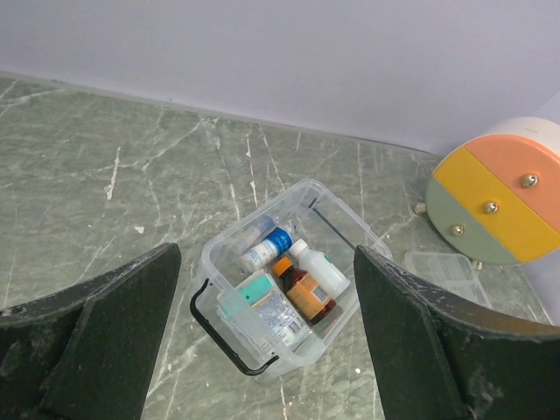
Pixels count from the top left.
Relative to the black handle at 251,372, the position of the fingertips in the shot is higher.
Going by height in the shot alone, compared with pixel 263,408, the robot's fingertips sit higher.
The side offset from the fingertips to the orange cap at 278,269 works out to 0.4 cm to the left.
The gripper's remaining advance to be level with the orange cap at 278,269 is 17.2 cm.
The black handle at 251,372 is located 25.5 cm from the end effector's fingertips.
